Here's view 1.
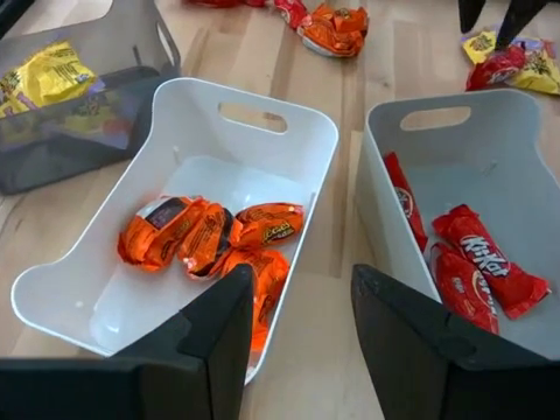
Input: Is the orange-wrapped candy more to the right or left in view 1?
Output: left
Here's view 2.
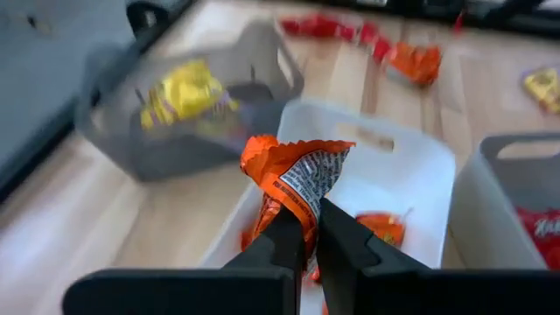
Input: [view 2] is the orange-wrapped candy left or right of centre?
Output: right
